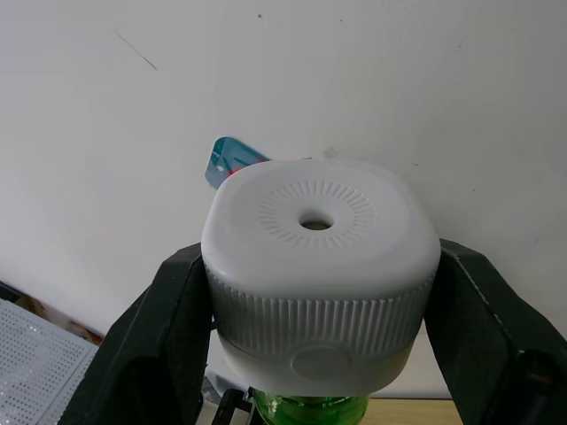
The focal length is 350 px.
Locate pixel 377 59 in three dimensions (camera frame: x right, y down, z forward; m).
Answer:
(0.032, -0.052, 0.120)

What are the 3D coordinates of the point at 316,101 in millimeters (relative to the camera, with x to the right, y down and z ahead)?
(13, -44, 140)

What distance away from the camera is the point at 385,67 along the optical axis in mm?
120

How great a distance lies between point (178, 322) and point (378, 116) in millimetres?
105

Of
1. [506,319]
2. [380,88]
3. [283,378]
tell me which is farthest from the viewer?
[380,88]

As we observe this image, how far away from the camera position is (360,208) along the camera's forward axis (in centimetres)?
8.6

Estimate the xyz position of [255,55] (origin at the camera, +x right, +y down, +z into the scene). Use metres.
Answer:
(-0.012, -0.062, 0.139)

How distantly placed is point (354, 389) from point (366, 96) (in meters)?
0.099

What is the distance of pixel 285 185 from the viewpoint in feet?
0.309

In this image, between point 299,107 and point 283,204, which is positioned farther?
point 299,107

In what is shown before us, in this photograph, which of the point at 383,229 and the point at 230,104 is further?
the point at 230,104

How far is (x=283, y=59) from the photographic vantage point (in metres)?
0.135

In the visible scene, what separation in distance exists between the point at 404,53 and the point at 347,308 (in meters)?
0.090

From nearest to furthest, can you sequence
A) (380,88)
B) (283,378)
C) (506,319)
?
(506,319), (283,378), (380,88)

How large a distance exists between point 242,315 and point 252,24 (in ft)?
0.367

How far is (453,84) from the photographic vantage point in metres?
0.114

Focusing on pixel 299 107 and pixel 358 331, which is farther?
pixel 299 107

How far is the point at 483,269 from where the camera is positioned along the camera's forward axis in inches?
2.85

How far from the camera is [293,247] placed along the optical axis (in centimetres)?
7.3

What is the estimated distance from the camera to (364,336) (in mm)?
74

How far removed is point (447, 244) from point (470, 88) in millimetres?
59

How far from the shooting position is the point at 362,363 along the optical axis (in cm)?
7.9

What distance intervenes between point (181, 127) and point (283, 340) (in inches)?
5.55
